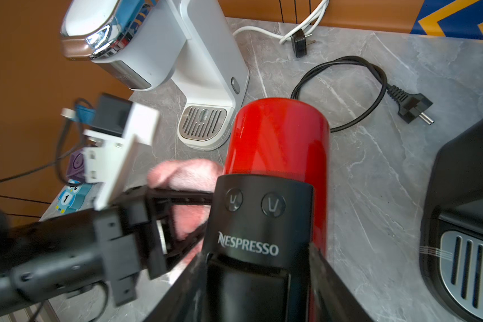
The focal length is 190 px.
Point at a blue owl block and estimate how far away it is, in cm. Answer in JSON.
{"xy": [71, 198], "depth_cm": 40.8}
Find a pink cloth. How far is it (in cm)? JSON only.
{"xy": [192, 174], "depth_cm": 18.1}
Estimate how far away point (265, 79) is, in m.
0.407
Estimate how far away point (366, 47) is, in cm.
36.9
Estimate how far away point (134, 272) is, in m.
0.135
